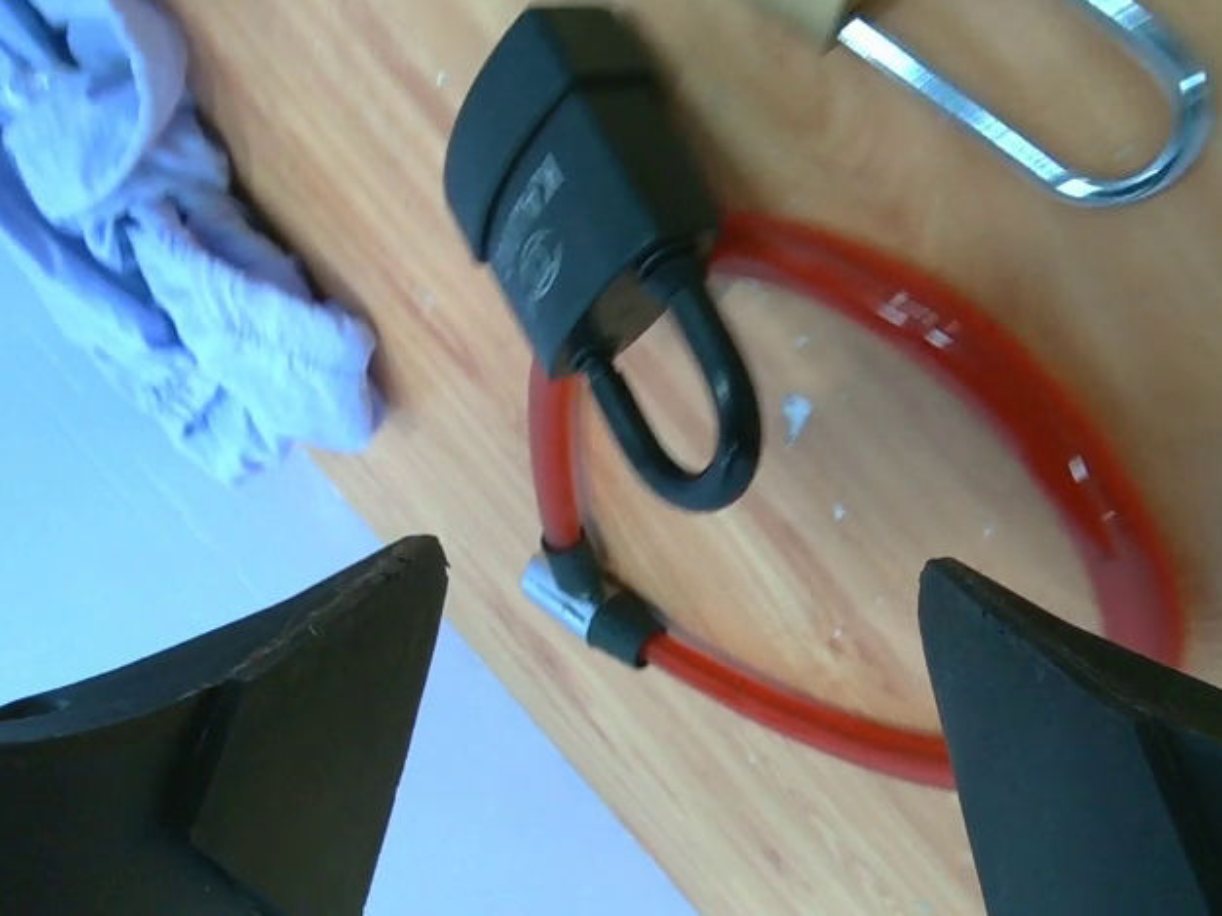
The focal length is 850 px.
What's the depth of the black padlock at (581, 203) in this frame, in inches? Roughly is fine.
6 inches
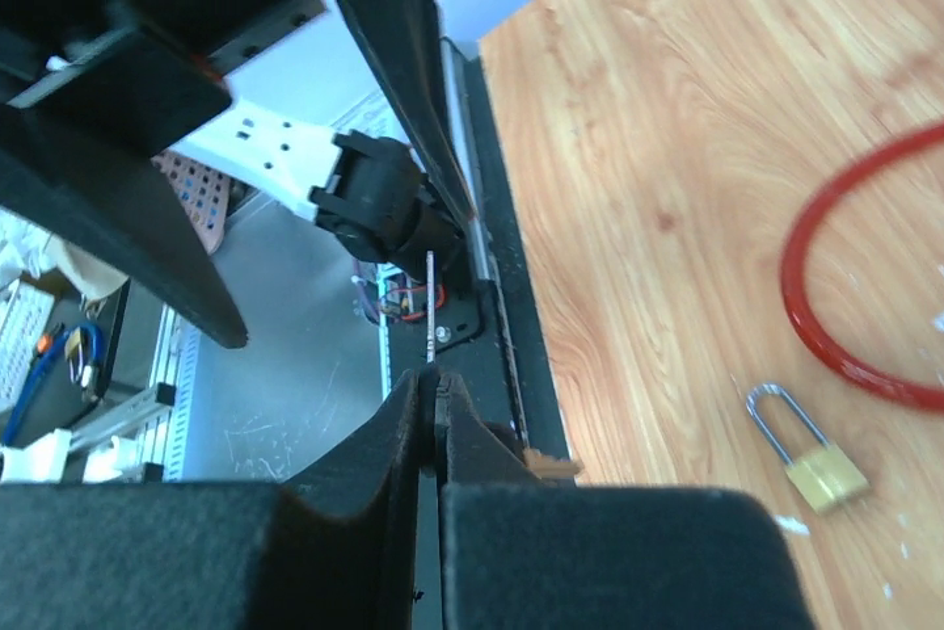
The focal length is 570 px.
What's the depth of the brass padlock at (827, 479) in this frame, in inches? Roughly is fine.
11 inches
